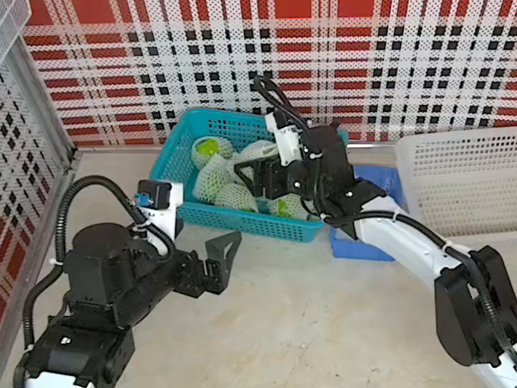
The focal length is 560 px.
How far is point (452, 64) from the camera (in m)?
1.131
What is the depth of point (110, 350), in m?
0.552
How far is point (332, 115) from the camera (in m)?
1.242
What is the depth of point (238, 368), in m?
0.918
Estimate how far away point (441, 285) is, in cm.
65.6
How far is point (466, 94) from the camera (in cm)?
119.2
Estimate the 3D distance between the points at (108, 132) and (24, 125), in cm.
17.9
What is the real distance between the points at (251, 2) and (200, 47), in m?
0.146
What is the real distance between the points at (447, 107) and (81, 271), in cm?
90.2
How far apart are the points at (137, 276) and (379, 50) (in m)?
0.687
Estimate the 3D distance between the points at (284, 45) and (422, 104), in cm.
33.4
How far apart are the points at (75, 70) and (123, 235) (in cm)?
67.1
